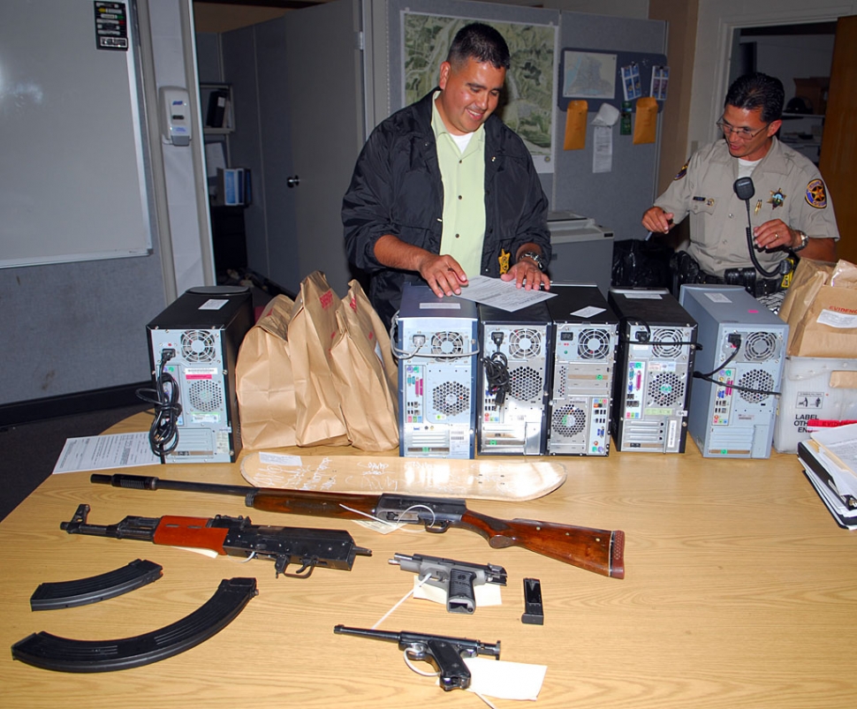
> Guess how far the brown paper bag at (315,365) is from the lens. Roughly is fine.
232 centimeters
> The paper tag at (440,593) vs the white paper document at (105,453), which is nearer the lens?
the paper tag
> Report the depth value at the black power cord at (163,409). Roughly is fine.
225 centimeters
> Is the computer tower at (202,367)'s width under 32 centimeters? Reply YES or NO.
YES
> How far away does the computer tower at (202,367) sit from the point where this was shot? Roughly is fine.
224 centimeters
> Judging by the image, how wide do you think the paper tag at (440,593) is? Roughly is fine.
6 centimeters
